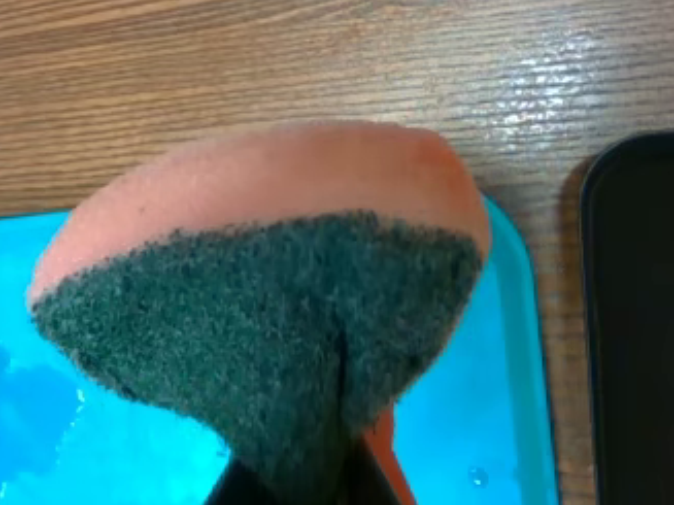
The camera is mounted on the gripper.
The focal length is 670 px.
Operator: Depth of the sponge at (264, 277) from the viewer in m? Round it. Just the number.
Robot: 0.07
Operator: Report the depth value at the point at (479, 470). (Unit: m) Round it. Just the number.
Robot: 0.30
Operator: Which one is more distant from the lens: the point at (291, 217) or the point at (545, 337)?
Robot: point at (545, 337)
